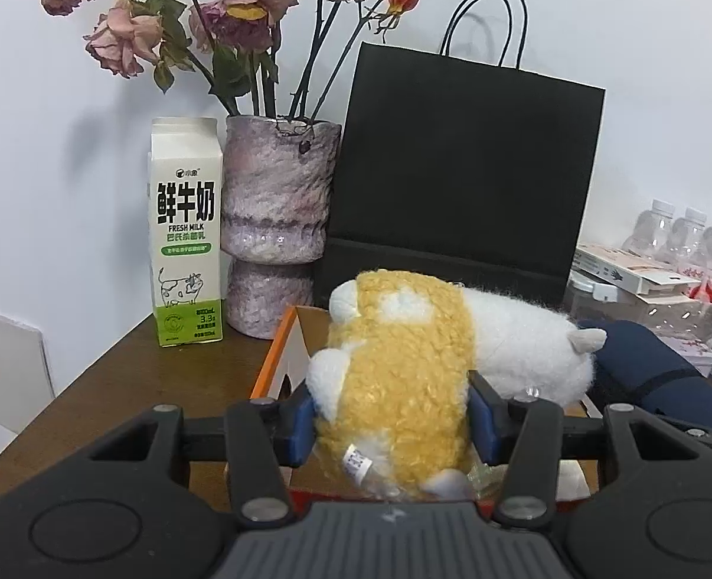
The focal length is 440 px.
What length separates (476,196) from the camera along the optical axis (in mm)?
417

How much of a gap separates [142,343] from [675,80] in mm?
745

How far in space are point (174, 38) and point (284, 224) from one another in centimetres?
23.0

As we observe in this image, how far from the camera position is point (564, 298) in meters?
0.444

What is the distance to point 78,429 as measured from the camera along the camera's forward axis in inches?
11.83

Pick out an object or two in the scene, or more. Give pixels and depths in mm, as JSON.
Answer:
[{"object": "open cardboard box", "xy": [278, 357], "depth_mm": 332}, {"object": "brown table", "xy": [131, 399], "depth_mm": 355}, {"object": "black paper bag", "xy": [456, 173], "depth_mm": 414}, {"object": "milk carton", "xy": [184, 232], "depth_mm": 412}]

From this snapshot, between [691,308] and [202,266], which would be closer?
[202,266]

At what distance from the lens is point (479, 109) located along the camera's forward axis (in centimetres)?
39.1

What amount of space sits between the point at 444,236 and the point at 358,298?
0.289 metres

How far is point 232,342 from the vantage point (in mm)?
476

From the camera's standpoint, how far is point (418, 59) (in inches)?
15.20

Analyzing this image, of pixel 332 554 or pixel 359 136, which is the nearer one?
pixel 332 554

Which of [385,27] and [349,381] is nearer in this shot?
[349,381]

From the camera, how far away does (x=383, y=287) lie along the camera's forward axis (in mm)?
165

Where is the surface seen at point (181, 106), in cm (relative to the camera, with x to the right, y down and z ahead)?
(-24.1, -24.2, 52.8)

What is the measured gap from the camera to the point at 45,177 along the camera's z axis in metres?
0.584

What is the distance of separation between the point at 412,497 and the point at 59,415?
33.9cm

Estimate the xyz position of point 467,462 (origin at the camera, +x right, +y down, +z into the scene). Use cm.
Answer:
(3.4, 5.4, 12.6)
